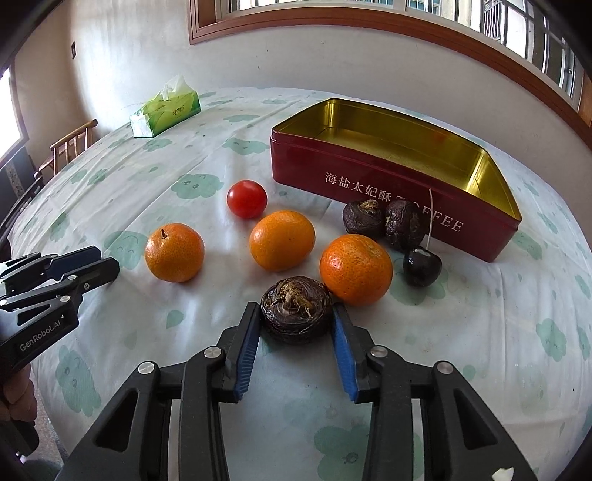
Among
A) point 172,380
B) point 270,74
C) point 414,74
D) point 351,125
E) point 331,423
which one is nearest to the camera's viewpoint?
point 172,380

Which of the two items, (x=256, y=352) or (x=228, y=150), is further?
(x=228, y=150)

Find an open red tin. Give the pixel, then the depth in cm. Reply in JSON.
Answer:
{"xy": [333, 163], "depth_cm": 16.9}

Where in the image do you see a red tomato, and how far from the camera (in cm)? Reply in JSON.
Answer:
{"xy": [247, 199], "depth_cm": 16.3}

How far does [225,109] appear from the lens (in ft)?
1.313

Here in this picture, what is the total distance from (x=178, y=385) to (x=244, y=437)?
5.3cm

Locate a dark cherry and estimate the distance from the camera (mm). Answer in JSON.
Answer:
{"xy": [421, 268], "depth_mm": 128}

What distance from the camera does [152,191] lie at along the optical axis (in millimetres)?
213

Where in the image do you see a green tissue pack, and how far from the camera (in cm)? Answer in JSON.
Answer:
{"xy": [166, 110], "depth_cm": 32.3}

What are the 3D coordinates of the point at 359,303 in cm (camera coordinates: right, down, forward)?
(3.3, 2.7, 11.3)

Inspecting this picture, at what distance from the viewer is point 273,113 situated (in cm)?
35.9

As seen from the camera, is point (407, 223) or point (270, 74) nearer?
point (407, 223)

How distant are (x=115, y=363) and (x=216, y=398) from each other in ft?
0.333

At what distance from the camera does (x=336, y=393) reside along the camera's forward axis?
0.099m

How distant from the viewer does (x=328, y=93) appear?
457 mm

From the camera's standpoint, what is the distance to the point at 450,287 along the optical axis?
0.449 feet

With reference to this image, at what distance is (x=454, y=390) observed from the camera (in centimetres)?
5.1

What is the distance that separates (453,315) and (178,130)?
1.542ft

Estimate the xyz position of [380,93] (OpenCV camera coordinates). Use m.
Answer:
(0.244, -0.453, 0.509)

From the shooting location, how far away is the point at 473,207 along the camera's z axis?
0.425 feet

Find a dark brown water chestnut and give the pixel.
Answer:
(294, 299)

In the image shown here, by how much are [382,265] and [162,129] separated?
0.444m

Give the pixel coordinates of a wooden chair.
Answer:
(72, 144)
